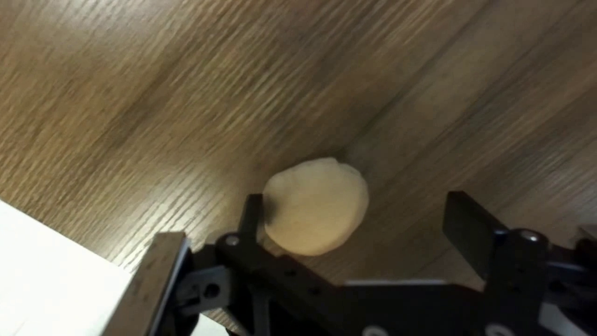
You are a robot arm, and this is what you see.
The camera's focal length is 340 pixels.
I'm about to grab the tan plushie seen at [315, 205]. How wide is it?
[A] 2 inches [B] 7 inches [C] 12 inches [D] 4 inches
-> A
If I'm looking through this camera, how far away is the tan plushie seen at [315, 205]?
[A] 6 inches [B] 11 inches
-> A
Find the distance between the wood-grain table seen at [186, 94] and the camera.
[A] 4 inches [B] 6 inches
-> B
